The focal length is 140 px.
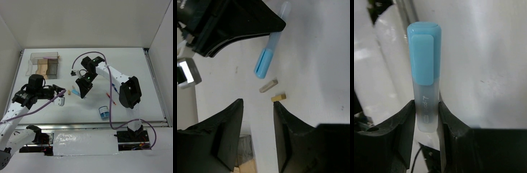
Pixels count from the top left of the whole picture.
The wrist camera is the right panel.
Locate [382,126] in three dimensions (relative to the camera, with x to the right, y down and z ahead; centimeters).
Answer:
(-3.3, 2.3, 7.8)

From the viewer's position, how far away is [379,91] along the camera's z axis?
21.84 inches

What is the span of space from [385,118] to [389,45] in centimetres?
35.2

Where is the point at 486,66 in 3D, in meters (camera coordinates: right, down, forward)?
(0.077, -0.034, 0.241)

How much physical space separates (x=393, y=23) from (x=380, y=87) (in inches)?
10.79

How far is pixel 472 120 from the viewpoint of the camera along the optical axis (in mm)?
302

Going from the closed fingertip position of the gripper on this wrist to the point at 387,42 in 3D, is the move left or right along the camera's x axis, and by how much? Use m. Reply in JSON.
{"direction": "left", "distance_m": 0.138}

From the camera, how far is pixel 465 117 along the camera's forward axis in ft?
1.017

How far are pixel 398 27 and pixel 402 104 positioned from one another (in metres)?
0.240

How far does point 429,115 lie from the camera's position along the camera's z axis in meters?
0.139

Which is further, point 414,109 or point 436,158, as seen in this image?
point 436,158

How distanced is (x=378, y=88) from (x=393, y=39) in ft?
0.845

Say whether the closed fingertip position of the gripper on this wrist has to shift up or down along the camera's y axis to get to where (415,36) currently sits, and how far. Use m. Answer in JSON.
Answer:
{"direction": "up", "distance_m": 0.050}

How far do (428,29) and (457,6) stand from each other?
18.0cm

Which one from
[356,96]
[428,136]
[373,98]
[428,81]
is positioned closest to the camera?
[428,81]

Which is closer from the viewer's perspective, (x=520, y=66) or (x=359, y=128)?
(x=520, y=66)

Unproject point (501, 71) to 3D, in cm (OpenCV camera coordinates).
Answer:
(9.6, -2.4, 22.8)

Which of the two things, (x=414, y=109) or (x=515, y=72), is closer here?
(x=414, y=109)

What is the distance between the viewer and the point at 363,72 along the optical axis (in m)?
0.592

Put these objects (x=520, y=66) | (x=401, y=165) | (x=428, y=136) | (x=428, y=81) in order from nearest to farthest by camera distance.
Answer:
(x=401, y=165), (x=428, y=81), (x=520, y=66), (x=428, y=136)

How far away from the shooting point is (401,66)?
1.282ft

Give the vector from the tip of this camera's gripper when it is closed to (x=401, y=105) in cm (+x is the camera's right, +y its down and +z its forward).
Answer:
(-11.9, 4.6, 32.7)

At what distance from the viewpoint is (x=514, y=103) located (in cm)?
23.3

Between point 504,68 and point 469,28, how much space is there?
8.6 cm

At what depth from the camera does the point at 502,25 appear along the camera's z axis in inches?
8.04

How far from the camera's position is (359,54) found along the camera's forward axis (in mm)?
558

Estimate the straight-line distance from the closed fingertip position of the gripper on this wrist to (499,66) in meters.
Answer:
0.142
